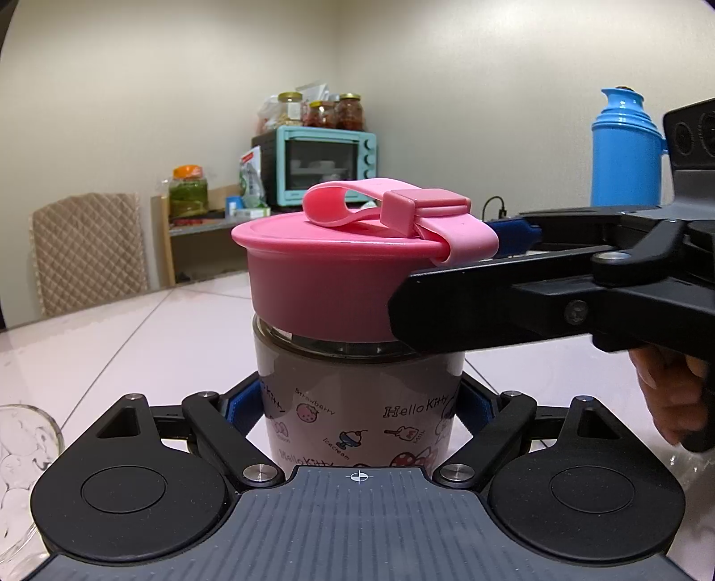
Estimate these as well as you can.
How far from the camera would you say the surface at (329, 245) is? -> 79 mm.
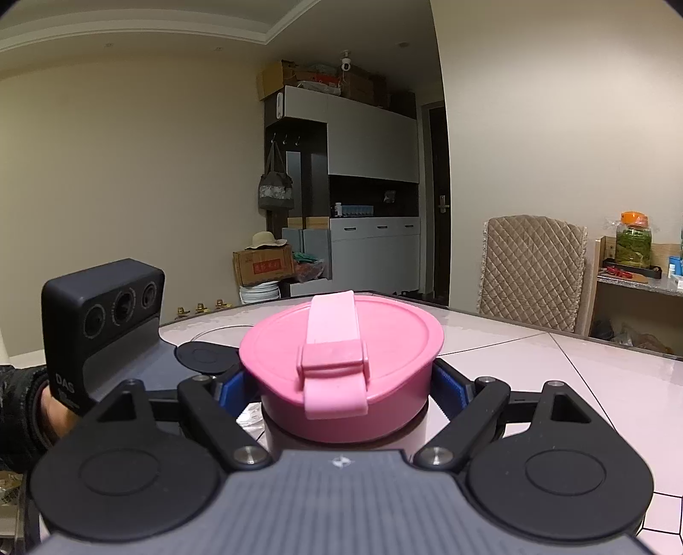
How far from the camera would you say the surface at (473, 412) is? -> 75 mm.
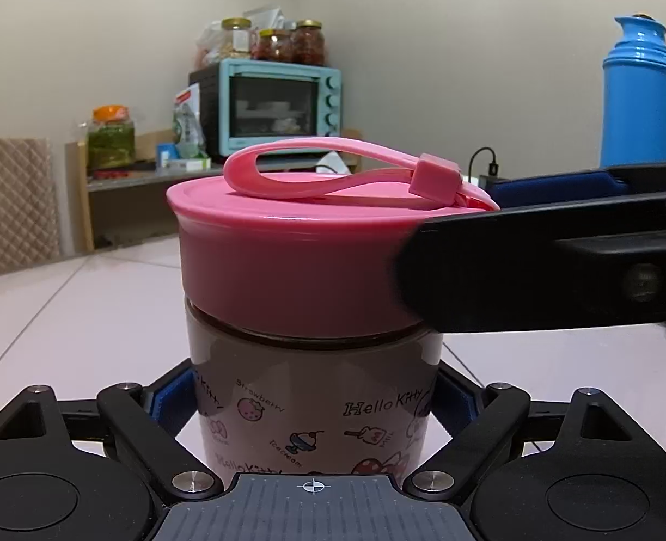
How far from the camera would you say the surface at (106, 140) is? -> 971 mm.
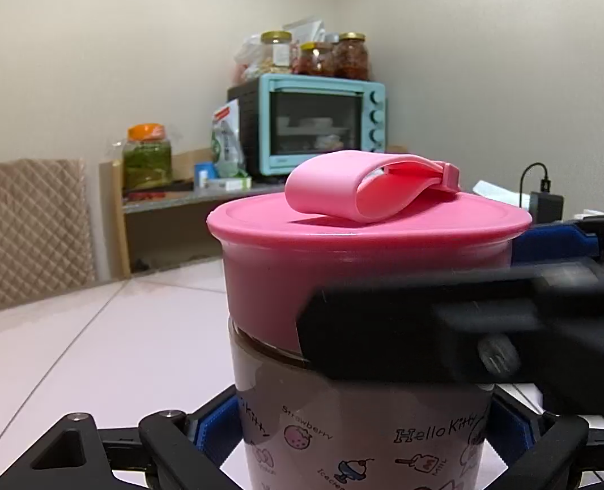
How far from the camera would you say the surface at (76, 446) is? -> 84 mm.
